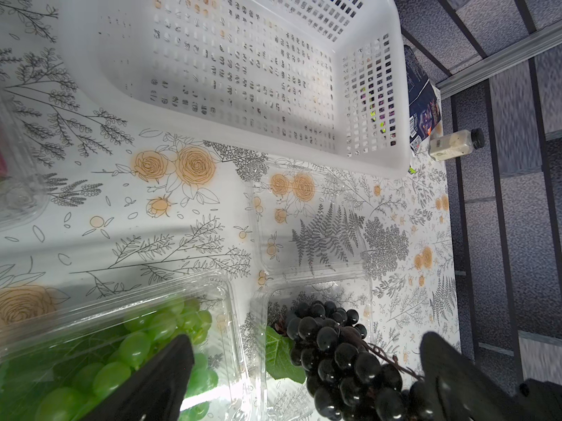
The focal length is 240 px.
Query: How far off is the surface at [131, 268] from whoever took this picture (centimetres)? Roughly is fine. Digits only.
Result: 23
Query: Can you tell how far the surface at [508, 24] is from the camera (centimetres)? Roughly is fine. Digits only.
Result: 44
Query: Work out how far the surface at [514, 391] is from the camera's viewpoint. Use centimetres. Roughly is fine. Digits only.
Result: 51
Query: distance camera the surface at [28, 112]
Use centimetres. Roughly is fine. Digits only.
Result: 20
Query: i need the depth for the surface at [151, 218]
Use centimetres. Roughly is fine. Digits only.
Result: 24
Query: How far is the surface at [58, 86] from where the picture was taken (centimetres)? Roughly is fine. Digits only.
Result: 21
